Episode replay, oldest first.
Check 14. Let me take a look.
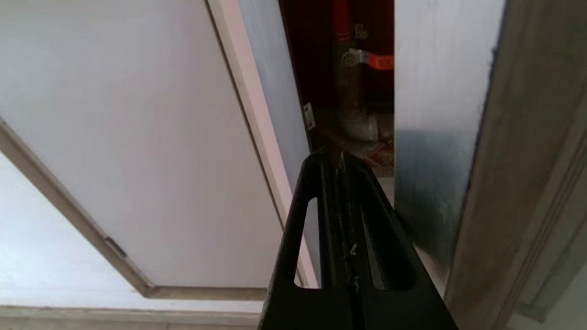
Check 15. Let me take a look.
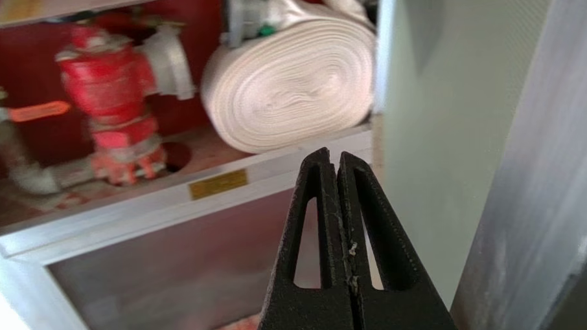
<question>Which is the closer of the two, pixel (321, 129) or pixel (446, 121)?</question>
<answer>pixel (446, 121)</answer>
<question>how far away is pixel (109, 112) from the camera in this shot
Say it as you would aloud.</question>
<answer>fifty-seven centimetres</answer>
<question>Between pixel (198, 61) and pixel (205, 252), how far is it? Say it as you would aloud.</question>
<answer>thirty-two centimetres</answer>
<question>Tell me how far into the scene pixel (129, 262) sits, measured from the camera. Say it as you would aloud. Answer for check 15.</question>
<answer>sixty-eight centimetres</answer>
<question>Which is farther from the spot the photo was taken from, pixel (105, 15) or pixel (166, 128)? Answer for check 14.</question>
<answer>pixel (166, 128)</answer>
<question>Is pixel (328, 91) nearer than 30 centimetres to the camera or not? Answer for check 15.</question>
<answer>no</answer>
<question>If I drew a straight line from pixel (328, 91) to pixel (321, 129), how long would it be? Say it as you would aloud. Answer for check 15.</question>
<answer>six centimetres</answer>
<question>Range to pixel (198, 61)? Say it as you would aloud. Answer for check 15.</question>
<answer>seventy centimetres</answer>
